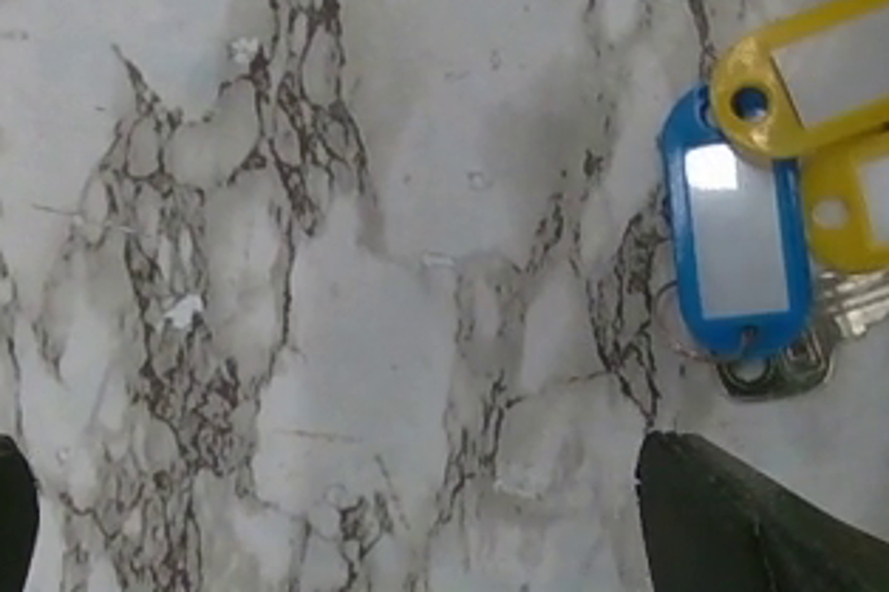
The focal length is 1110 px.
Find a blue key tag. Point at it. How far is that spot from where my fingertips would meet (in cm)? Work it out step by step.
Where the fingertips would meet: pixel (335, 462), depth ≈ 14.9 cm
Blue key tag: pixel (734, 208), depth ≈ 19.2 cm
Forward = object depth - fingertip depth = 19.2 - 14.9 = 4.3 cm
Right of the fingertips ≈ 6.7 cm
Down from the fingertips ≈ -3.8 cm
Distance = sqrt(forward^2 + right^2 + down^2) = sqrt(4.3^2 + 6.7^2 + (-3.8)^2) = 8.8 cm
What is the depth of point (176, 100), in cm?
23.3
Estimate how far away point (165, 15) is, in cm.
23.3
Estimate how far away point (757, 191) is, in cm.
19.1
